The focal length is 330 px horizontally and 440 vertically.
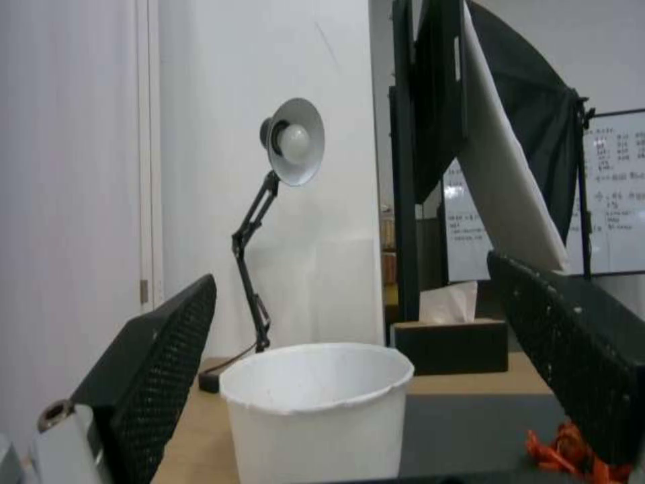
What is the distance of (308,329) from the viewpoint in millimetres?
889

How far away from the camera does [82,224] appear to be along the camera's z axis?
729mm

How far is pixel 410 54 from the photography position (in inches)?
40.70

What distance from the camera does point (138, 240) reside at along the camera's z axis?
0.884 meters

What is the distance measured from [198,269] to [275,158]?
50.3 centimetres

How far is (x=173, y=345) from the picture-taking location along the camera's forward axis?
0.083 metres

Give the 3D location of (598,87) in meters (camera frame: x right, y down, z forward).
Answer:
(2.080, -0.901, 2.463)

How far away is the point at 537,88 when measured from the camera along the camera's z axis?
1.054 metres

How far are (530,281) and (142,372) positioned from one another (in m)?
0.106

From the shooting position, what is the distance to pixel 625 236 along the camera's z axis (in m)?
2.189

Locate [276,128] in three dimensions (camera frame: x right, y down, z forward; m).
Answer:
(-0.091, -0.173, 0.645)

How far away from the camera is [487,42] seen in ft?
3.254

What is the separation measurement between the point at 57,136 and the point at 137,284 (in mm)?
321

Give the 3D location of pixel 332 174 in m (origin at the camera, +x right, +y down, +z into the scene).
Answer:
(0.028, -0.145, 0.897)

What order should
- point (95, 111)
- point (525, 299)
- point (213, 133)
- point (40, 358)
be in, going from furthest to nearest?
1. point (213, 133)
2. point (95, 111)
3. point (40, 358)
4. point (525, 299)

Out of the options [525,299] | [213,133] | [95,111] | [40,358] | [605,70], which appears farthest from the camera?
[605,70]

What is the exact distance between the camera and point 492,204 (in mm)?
1141

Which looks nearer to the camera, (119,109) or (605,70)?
(119,109)

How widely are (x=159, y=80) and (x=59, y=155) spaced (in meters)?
0.429

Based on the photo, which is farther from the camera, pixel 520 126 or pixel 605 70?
pixel 605 70

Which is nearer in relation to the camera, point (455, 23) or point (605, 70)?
point (455, 23)

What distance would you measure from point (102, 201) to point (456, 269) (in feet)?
7.439

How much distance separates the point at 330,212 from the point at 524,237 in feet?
1.991
